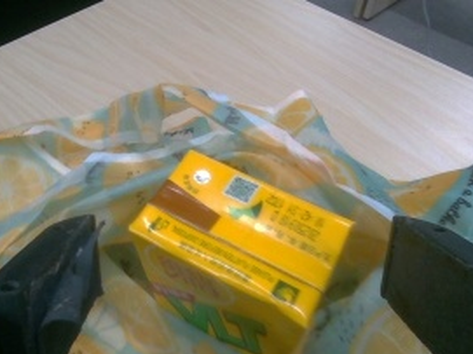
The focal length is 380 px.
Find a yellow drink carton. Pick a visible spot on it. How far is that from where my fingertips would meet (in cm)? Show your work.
Where the fingertips would meet: at (235, 238), depth ≈ 11.2 cm
Yellow drink carton: at (239, 246), depth ≈ 12.1 cm
Forward = object depth − fingertip depth = 12.1 − 11.2 = 0.9 cm
Right of the fingertips ≈ 0.2 cm
Down from the fingertips ≈ 0.3 cm
Distance = √(forward² + right² + down²) = √(0.9² + 0.2² + 0.3²) = 1.0 cm
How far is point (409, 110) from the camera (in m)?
0.30
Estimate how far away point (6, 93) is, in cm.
32.7
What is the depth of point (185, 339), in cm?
17.7
